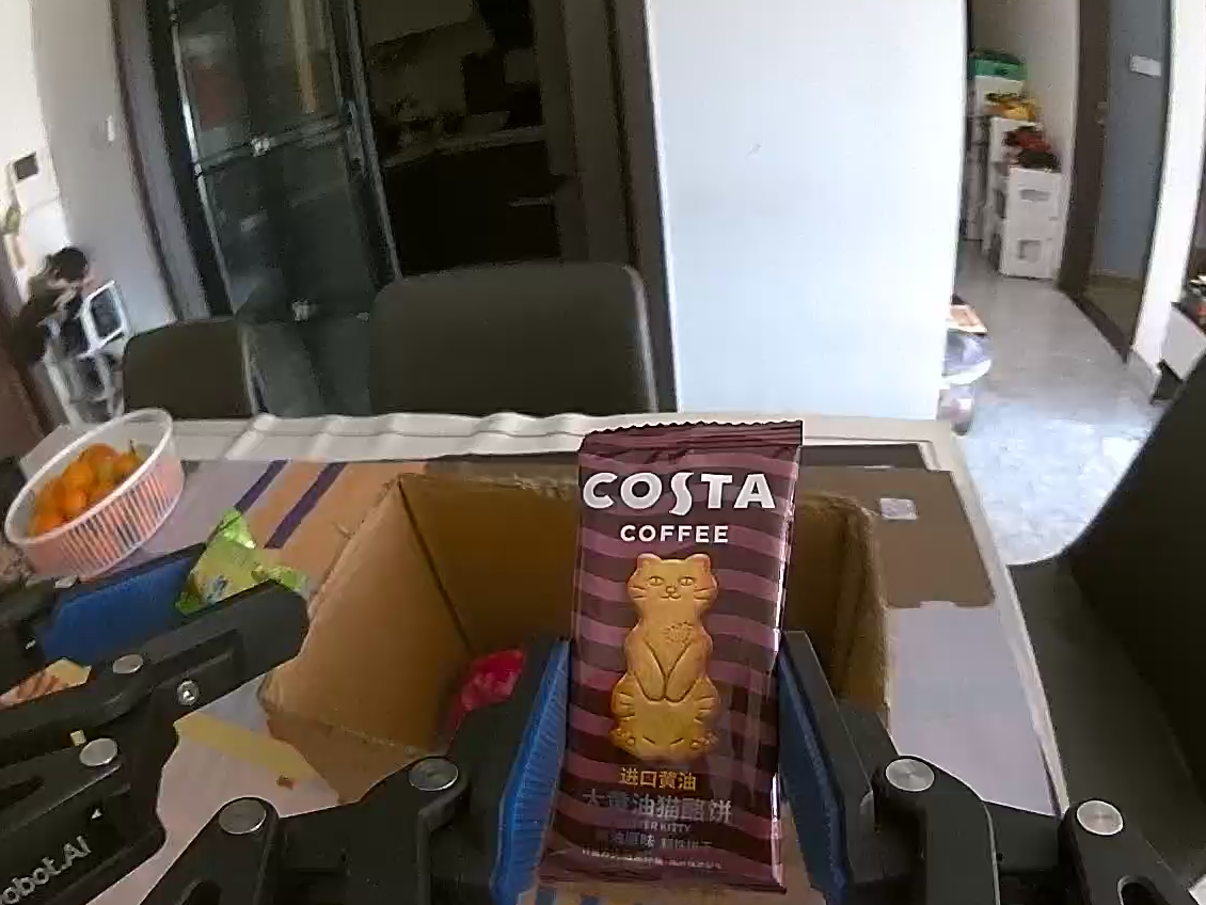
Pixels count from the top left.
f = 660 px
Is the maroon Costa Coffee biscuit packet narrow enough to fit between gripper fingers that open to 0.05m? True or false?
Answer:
true
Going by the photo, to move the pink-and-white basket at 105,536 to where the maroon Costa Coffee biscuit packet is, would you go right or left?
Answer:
right
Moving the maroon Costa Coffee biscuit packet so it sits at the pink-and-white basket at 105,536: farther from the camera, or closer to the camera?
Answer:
farther
